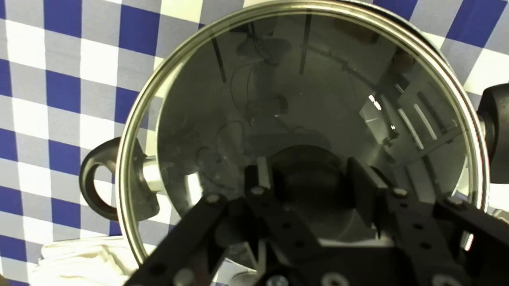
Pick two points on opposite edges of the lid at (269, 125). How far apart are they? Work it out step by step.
Real span ≈ 24.4 cm
Edge pixels: (122, 140), (471, 106)
Span in pixels = sqrt((471 - 122)^2 + (140 - 106)^2) = 351 px
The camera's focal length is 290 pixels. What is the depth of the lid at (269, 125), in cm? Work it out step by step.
Depth = focal length * real span / span in pixels = 290 * 24.4 / 351 = 20.2 cm
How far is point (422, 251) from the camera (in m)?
0.084
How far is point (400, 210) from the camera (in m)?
0.106
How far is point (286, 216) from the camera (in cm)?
10.1
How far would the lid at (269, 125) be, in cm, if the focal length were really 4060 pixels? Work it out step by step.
Depth = focal length * real span / span in pixels = 4060 * 24.4 / 351 = 282.2 cm
